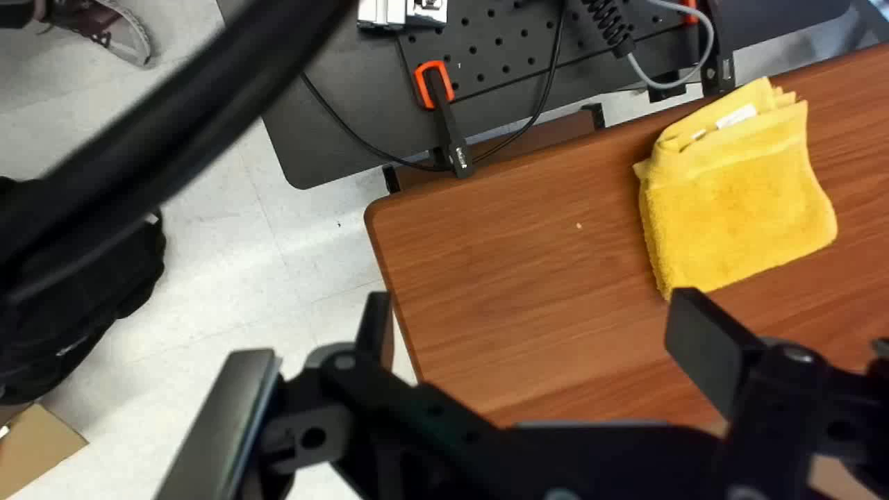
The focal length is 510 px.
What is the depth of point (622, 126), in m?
0.488
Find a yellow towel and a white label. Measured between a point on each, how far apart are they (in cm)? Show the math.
Yellow towel: pixel (736, 209), depth: about 50.0 cm
White label: pixel (745, 113), depth: about 47.9 cm
Gap across the image: about 8.9 cm
Depth gap = 50.0 - 47.9 = 2.1 cm
Straight-line distance = sqrt(gap across the image^2 + depth gap^2) = sqrt(8.9^2 + 2.1^2) = 9.1 cm
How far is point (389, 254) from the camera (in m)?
0.470
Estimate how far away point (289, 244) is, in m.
1.247
